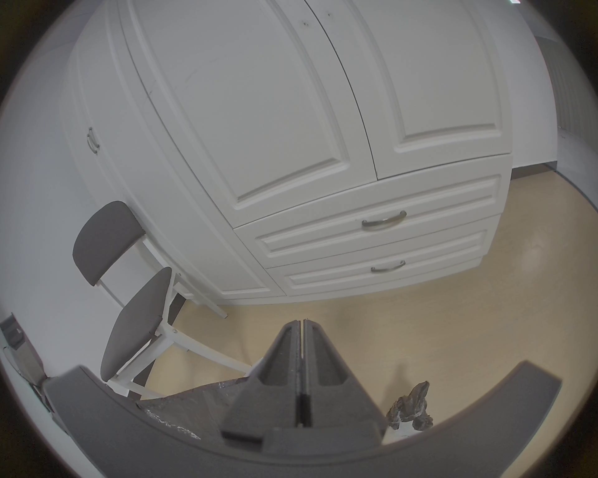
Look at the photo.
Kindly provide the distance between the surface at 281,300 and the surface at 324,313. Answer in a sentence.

The segment joining the surface at 281,300 and the surface at 324,313 has a length of 204 mm.

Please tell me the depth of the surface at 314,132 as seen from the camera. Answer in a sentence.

The range from the camera to the surface at 314,132 is 270 mm.

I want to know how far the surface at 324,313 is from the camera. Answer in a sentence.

Relative to the camera, the surface at 324,313 sits at a depth of 608 mm.

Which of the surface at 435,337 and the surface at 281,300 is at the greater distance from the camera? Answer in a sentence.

Of the two, the surface at 435,337 and the surface at 281,300, the farther is the surface at 281,300.

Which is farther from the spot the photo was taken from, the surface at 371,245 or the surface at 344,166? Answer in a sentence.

Seen from the camera, of the surface at 371,245 and the surface at 344,166 the further one is the surface at 371,245.

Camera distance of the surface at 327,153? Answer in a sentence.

From the viewpoint of this photo, the surface at 327,153 is 293 mm away.

